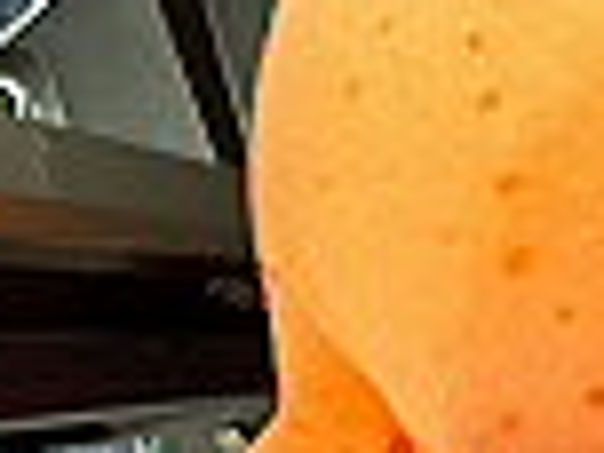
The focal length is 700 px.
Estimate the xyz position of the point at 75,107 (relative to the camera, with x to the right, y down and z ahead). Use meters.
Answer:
(-0.167, -0.090, 0.544)

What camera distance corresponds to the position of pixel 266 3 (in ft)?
1.57

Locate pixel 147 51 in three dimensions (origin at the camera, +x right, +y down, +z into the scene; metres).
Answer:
(-0.106, -0.122, 0.495)

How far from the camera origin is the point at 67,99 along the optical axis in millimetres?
548

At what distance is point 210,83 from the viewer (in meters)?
0.49

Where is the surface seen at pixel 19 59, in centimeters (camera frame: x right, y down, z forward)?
(-21.5, -13.0, 56.4)

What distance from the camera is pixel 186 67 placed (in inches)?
19.14

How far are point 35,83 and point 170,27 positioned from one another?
5.38 inches

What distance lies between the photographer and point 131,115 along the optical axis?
20.23 inches

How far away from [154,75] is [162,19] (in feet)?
0.13

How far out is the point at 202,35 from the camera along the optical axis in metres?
0.50

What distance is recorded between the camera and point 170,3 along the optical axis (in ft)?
1.61

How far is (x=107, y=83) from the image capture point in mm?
522

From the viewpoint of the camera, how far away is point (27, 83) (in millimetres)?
561
